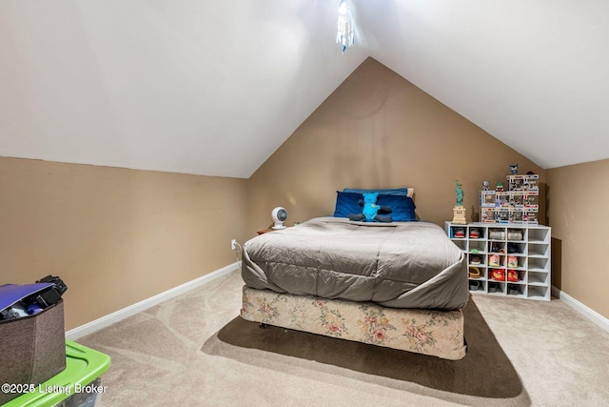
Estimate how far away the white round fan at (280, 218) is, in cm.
375.6
